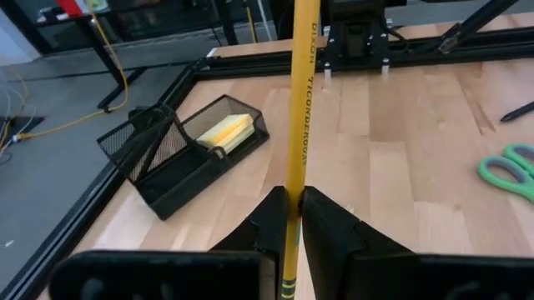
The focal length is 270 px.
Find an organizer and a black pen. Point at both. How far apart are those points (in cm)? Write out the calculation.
Organizer: pixel (169, 166), depth ≈ 40.5 cm
Black pen: pixel (514, 117), depth ≈ 36.1 cm
Gap in the image plane ≈ 48.5 cm
Depth gap = 40.5 − 36.1 = 4.4 cm
Distance = √(gap in the image plane² + depth gap²) = √(48.5² + 4.4²) = 48.7 cm
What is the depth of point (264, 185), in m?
0.376
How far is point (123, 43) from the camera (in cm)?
354.3
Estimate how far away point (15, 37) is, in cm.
372.1
